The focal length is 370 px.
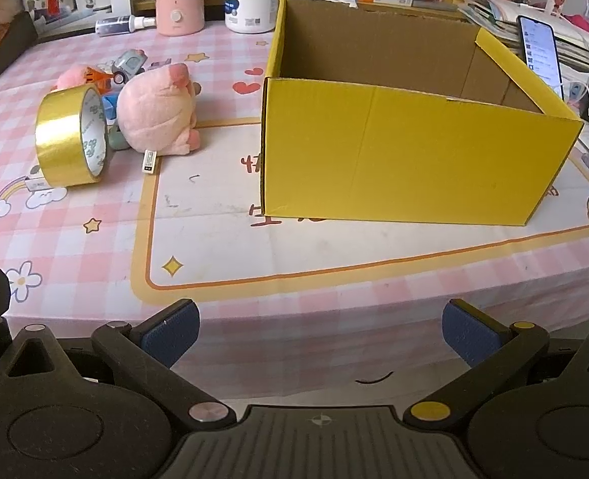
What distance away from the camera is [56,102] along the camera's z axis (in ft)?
0.826

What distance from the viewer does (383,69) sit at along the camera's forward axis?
39.9cm

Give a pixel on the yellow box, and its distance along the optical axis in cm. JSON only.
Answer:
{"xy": [408, 159], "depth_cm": 24.7}

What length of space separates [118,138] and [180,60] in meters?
0.217

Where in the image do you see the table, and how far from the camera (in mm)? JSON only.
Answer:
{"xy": [281, 281], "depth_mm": 258}

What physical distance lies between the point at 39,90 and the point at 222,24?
33.8 cm

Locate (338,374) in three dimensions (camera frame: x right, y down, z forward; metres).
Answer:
(0.035, 0.112, 0.300)

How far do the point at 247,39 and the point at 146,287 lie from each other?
18.01 inches

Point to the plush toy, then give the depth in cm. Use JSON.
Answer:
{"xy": [155, 113], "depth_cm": 29.1}

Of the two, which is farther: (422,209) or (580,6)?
(580,6)

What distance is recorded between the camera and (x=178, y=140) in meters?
0.318

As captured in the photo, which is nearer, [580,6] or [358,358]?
[358,358]

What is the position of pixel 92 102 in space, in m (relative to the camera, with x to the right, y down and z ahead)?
(-0.181, -0.117, 0.285)

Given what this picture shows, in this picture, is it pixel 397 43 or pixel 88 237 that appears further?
pixel 397 43

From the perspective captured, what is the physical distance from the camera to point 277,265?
0.872 ft

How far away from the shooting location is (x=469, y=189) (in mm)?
269

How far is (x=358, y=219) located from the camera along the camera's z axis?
0.969 feet

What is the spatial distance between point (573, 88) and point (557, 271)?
0.421 meters

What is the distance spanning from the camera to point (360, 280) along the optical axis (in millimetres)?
261

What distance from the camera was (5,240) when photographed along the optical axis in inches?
10.11
